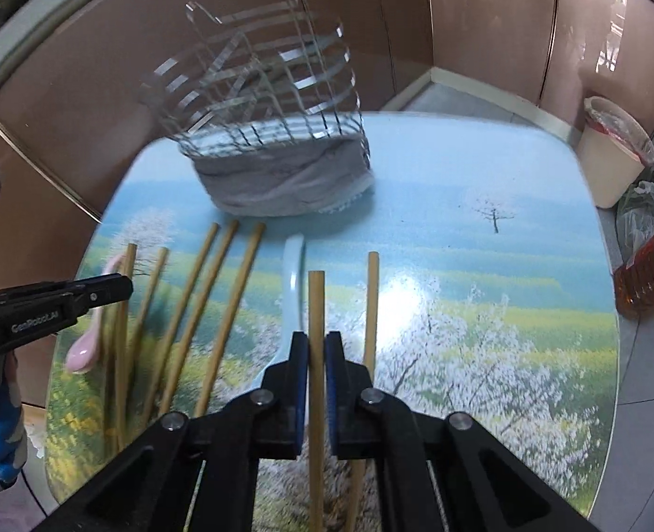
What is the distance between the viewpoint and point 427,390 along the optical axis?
16.7cm

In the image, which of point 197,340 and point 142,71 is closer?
point 197,340

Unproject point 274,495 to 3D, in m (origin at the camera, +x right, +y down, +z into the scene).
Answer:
(-0.035, 0.160, 0.152)

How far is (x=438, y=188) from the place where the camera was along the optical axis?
0.758 ft

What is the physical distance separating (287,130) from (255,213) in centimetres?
8.3

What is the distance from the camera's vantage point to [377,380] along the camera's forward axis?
0.580 ft

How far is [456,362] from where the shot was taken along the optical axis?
170mm

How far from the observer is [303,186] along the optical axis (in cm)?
21.8

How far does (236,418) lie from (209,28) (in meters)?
0.524

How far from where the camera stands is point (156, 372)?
0.688 ft

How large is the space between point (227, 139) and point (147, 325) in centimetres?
18.5

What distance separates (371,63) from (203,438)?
2.813ft

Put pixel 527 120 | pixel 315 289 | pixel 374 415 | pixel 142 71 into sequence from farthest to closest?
1. pixel 527 120
2. pixel 142 71
3. pixel 315 289
4. pixel 374 415

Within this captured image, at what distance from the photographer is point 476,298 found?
18.5 centimetres

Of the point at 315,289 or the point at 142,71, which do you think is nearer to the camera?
the point at 315,289

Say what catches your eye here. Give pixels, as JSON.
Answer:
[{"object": "wire utensil basket", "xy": [269, 101]}]

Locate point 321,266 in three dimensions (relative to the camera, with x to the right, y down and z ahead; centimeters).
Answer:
(-0.4, 0.0, 22.3)

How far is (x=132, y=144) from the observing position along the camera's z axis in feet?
1.162
